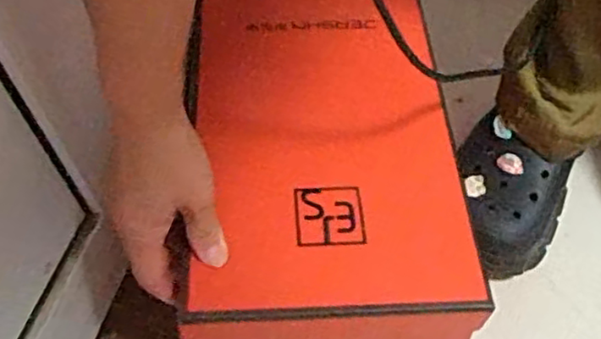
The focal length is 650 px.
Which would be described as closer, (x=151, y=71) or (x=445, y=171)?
(x=151, y=71)

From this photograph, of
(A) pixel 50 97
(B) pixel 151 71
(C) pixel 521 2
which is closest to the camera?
(B) pixel 151 71

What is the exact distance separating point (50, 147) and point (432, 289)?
28.1cm

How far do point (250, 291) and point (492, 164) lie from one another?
246 millimetres

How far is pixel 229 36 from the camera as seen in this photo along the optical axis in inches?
21.42

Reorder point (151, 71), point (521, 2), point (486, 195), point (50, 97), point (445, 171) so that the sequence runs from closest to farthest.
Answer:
point (151, 71)
point (50, 97)
point (445, 171)
point (486, 195)
point (521, 2)

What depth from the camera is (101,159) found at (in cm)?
47.7

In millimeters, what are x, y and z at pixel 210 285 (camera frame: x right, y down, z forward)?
(-58, 75, 425)

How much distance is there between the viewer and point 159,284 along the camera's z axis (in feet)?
1.392

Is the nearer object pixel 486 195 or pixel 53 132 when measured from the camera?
pixel 53 132

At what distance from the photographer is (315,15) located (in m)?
0.572

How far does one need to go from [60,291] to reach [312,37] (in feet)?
0.944

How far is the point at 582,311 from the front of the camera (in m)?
0.550

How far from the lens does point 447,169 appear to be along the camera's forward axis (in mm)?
482

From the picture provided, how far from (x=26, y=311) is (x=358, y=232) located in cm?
24.4

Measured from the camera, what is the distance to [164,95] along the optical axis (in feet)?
1.220

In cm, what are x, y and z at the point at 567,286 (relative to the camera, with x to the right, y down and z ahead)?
(23.4, 10.3, 56.0)

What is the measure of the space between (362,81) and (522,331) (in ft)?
0.831

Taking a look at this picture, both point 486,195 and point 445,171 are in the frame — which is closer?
point 445,171

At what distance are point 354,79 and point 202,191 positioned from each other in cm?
19.4

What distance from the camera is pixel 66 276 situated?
499 mm

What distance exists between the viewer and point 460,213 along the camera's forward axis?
0.458 meters

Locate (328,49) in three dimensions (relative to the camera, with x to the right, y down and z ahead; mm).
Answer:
(25, -102, 553)
